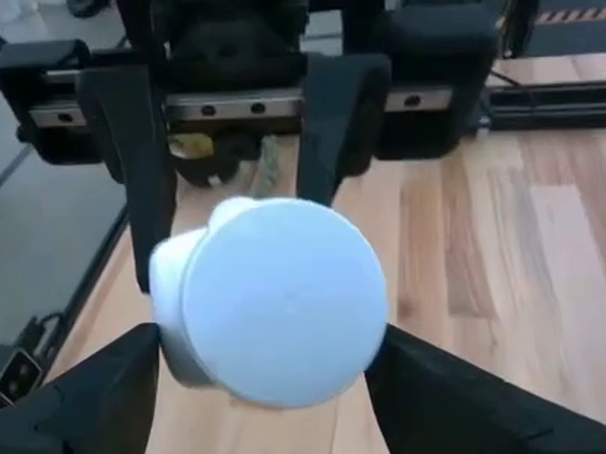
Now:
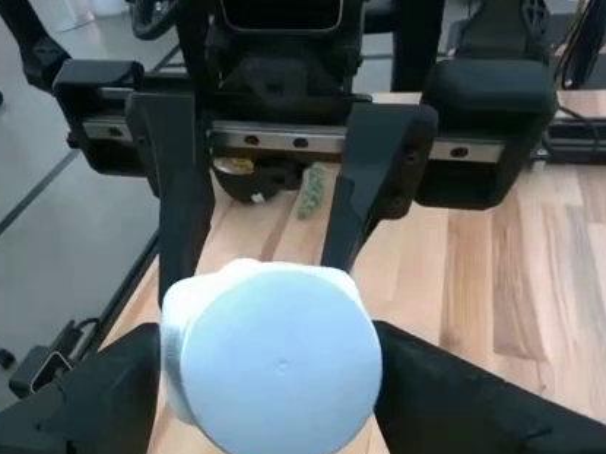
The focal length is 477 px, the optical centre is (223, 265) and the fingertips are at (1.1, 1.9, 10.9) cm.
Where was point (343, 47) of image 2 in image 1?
[289, 5]
